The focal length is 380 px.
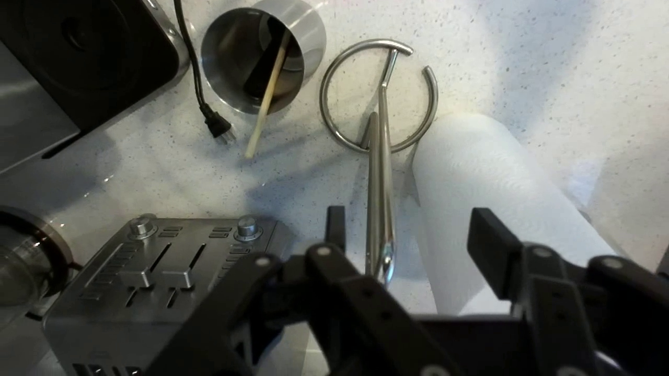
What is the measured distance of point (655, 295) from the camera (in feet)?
0.33

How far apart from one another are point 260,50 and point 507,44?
0.27 meters

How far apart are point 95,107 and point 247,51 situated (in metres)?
0.24

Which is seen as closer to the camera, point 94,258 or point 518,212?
point 518,212

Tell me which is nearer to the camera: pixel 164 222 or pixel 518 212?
pixel 518 212

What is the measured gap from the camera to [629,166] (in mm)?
481

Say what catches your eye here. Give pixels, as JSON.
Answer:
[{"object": "wooden stick", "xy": [269, 97]}]

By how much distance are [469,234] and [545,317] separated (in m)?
0.09

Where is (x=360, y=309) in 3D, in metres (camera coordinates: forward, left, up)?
(0.089, -0.006, -0.028)

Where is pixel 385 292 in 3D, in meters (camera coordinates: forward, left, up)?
(0.096, -0.012, -0.026)

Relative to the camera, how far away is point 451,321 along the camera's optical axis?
3.71 inches

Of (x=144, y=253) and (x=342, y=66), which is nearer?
(x=342, y=66)

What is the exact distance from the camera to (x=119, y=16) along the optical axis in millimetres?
410

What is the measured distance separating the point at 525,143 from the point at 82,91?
540mm

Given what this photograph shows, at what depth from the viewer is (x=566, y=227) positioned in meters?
0.26

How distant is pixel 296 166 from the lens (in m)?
0.52

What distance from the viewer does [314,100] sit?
472 mm

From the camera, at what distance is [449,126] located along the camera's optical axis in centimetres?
43.8
